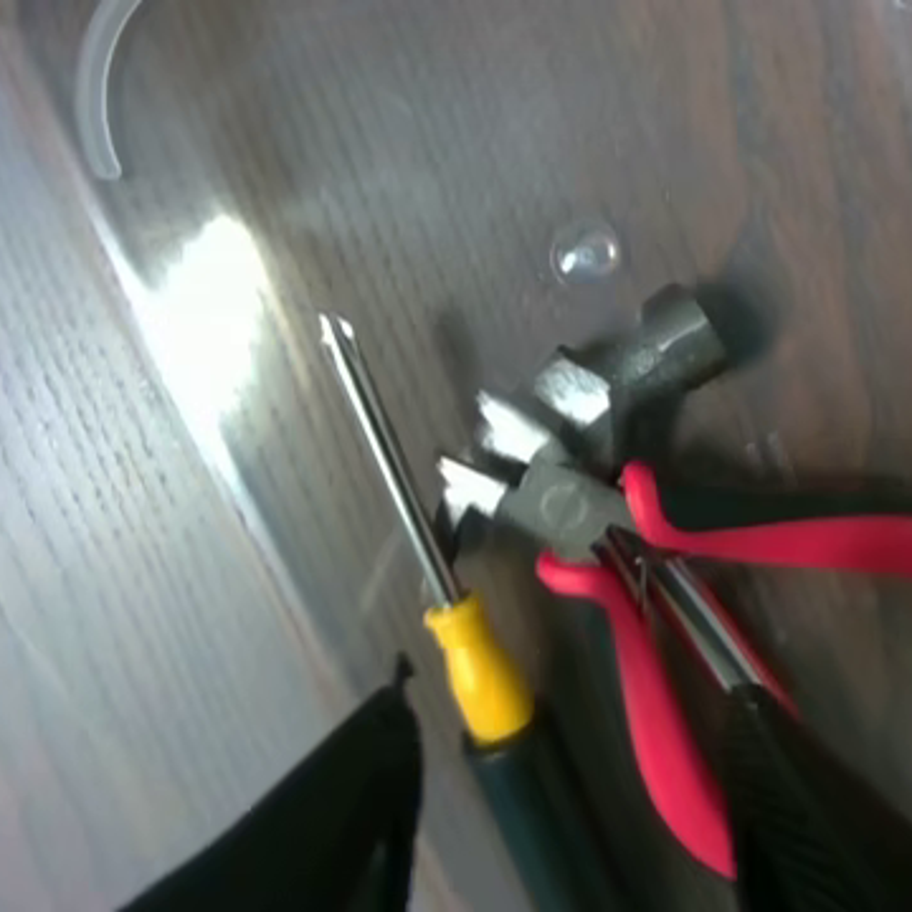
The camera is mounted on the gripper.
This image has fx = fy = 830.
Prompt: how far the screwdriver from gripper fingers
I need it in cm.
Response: roughly 5.6 centimetres

